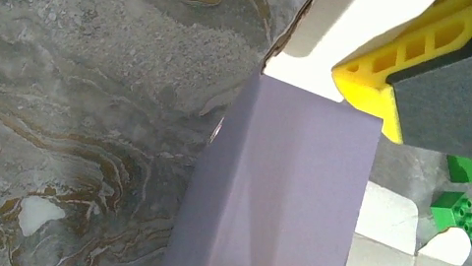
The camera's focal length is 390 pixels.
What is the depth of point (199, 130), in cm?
24.3
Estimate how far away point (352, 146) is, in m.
0.104
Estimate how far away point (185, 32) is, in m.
0.241
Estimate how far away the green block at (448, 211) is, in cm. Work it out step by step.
True size: about 3.9 cm
Endpoints: (431, 211), (470, 211)
Size in the image = 470 - 431 = 39 px
Distance from the camera = focal length * true size / size in the image = 390 * 3.9 / 39 = 39.0 cm
